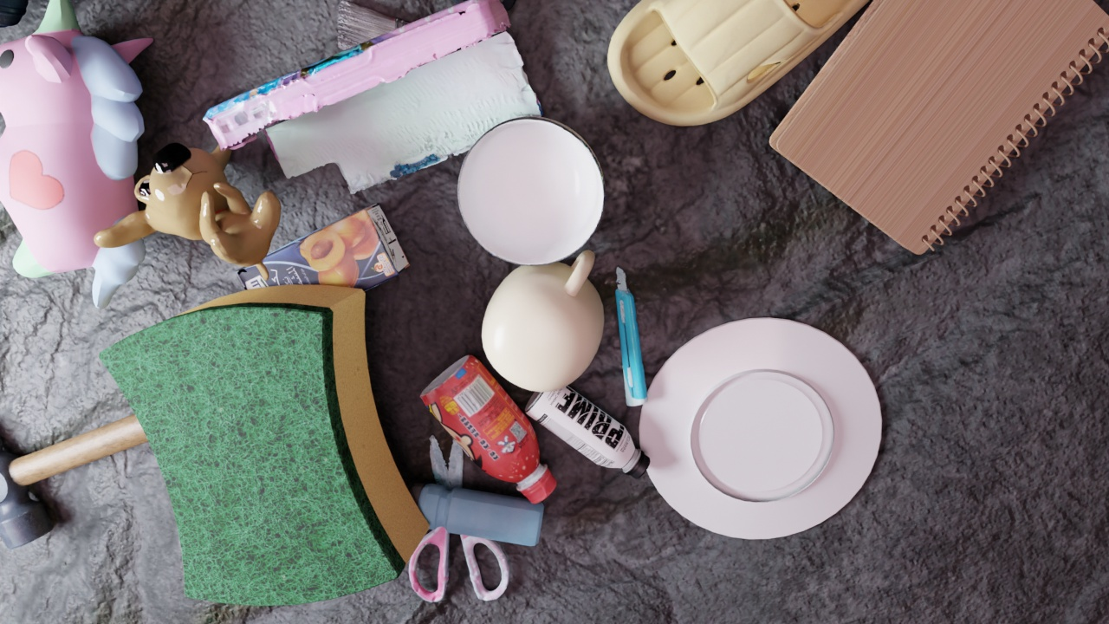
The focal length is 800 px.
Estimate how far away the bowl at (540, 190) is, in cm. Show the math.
Edge pixels: (457, 193), (605, 193)
Actual size across the view: about 11.7 cm
Apparent size = 605 - 457 = 148 px
Distance from the camera = focal length * actual size / apparent size = 800 * 11.7 / 148 = 63.2 cm
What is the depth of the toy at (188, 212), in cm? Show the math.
Edge pixels: (94, 239), (268, 272)
Actual size across the view: about 13.6 cm
Apparent size = sqrt((268 - 94)^2 + (272 - 239)^2) = 177 px
Distance from the camera = focal length * actual size / apparent size = 800 * 13.6 / 177 = 61.5 cm
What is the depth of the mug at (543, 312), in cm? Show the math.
Edge pixels: (544, 264), (544, 392)
Actual size across the view: about 10.2 cm
Apparent size = 392 - 264 = 128 px
Distance from the camera = focal length * actual size / apparent size = 800 * 10.2 / 128 = 63.7 cm
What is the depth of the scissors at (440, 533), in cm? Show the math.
Edge pixels: (461, 448), (435, 602)
Actual size across the view: about 14.5 cm
Apparent size = sqrt((461 - 435)^2 + (602 - 448)^2) = 156 px
Distance from the camera = focal length * actual size / apparent size = 800 * 14.5 / 156 = 74.4 cm
